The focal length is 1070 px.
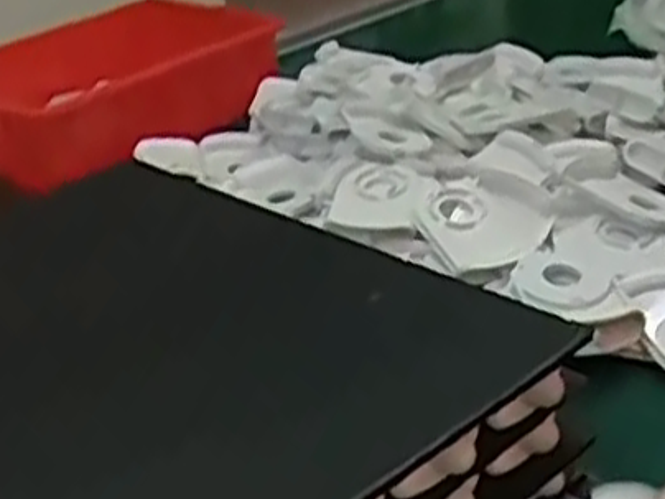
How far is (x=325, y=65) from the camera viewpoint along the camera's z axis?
106.5 centimetres

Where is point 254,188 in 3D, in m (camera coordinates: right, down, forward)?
(-0.063, -0.049, 0.868)

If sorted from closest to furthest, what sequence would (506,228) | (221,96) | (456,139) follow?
(506,228), (456,139), (221,96)

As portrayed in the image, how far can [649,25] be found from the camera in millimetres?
1265

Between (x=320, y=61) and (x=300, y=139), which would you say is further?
(x=320, y=61)

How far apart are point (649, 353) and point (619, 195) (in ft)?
0.626

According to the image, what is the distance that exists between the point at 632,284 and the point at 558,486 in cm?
19.0

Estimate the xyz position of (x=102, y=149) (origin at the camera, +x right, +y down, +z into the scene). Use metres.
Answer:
(-0.206, -0.090, 0.956)

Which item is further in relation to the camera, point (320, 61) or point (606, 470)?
point (320, 61)

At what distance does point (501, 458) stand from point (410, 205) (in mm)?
257

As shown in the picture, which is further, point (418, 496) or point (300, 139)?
point (300, 139)

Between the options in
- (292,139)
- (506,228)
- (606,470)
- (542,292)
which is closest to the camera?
(606,470)

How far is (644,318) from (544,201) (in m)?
0.148

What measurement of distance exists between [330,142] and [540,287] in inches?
12.33

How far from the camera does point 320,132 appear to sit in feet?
3.002

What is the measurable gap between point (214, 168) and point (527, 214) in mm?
324

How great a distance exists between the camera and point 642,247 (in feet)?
2.333

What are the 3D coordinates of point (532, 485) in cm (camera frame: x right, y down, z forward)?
(9.2, 10.8, 49.5)

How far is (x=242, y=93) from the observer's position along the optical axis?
1.071 metres

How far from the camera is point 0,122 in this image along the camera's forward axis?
3.069ft

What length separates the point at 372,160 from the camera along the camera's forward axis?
0.787m

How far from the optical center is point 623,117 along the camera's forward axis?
94.6 centimetres

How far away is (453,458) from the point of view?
43.3 centimetres
